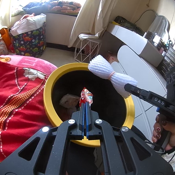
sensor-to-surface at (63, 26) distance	99.7 cm
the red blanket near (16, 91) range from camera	15.2 cm
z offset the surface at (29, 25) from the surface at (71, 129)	48.9 cm
